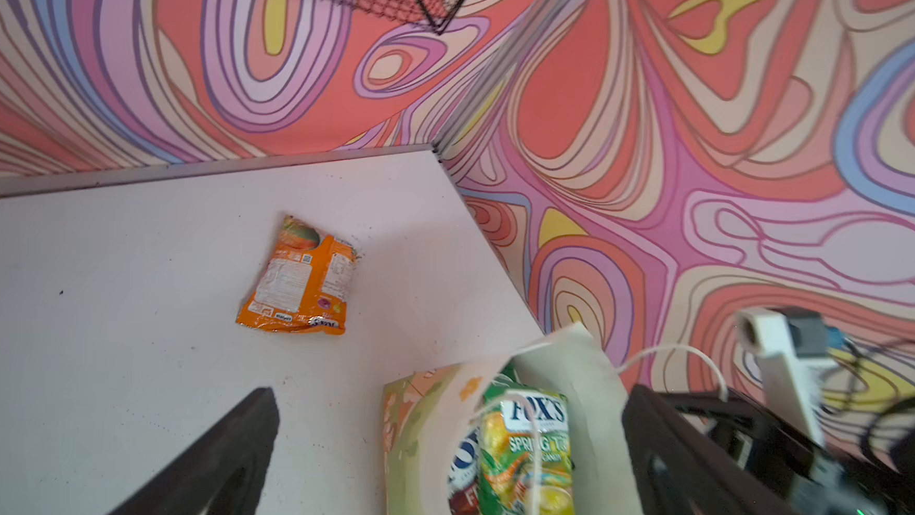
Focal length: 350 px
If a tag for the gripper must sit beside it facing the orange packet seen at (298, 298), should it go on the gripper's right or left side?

left

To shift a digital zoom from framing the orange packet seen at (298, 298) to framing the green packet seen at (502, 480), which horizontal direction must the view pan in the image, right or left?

right

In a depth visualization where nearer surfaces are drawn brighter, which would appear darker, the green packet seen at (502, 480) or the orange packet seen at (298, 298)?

the orange packet

